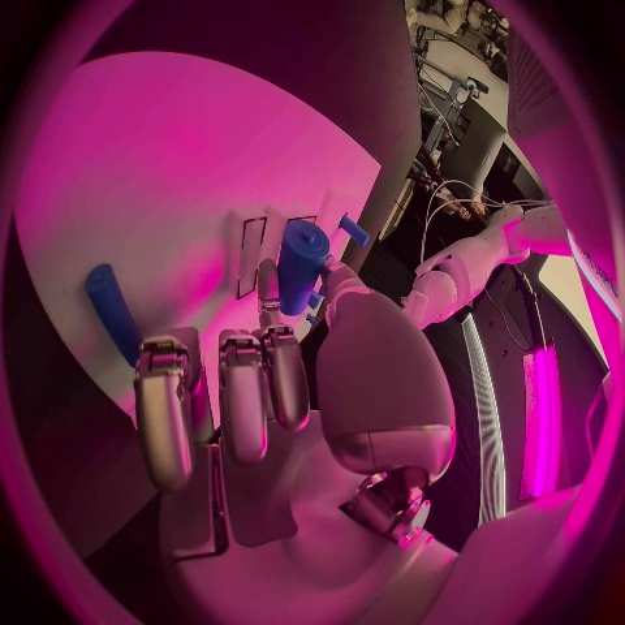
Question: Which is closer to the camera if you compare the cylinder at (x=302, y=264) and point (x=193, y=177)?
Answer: It's point (x=193, y=177).

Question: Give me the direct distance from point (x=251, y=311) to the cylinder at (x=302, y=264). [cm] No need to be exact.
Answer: I get 9 cm.

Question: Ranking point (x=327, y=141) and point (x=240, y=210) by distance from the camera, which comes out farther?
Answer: That would be point (x=327, y=141).

